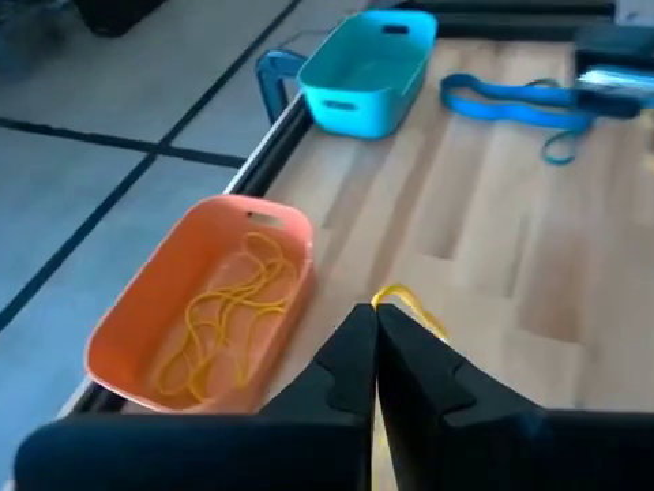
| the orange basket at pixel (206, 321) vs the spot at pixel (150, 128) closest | The orange basket at pixel (206, 321). |
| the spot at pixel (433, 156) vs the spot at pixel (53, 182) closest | The spot at pixel (433, 156). |
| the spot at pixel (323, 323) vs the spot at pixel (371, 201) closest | The spot at pixel (323, 323). |
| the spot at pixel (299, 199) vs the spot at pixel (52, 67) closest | The spot at pixel (299, 199). |
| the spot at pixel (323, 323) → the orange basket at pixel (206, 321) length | 8.8 centimetres. |
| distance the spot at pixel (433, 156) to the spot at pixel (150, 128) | 206.3 centimetres. |
